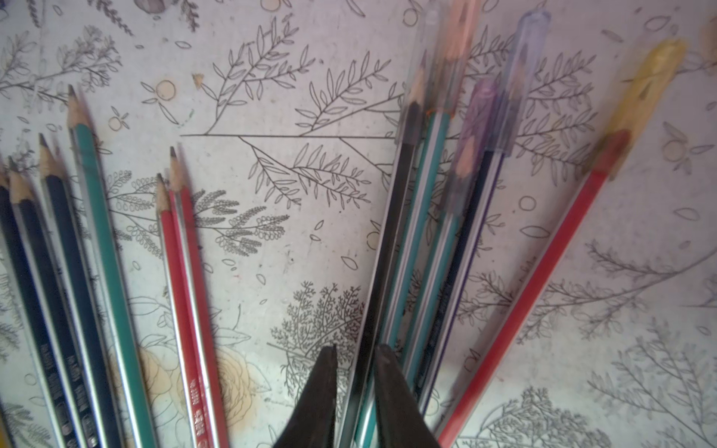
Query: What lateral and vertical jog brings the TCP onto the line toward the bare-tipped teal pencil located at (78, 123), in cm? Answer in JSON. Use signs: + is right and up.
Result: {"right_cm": -11.8, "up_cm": 7.4}
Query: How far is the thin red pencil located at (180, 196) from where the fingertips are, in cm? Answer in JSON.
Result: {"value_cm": 9.5}
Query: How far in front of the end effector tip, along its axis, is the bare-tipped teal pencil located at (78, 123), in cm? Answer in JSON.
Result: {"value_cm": 4.9}
